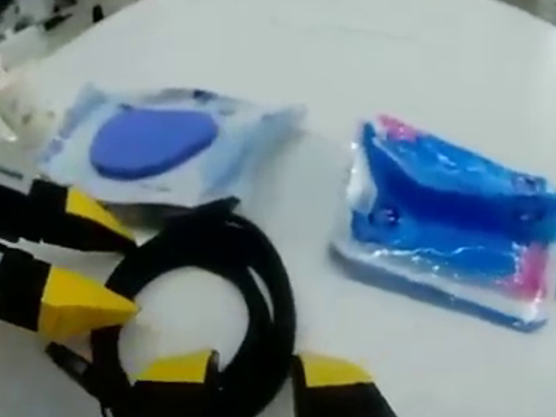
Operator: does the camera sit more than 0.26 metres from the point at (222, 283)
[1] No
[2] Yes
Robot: [1] No
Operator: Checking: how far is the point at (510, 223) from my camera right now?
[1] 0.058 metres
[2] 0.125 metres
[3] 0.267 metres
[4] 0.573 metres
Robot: [2] 0.125 metres
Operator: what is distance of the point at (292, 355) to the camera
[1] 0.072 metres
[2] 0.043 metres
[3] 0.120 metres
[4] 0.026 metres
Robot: [3] 0.120 metres
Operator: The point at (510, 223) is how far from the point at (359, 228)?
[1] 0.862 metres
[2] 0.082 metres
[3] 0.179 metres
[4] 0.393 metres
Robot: [2] 0.082 metres
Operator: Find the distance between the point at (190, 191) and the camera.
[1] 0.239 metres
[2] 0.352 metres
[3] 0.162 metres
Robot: [3] 0.162 metres
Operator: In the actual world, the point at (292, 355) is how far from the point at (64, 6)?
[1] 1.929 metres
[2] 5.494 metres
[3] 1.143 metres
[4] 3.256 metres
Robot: [2] 5.494 metres
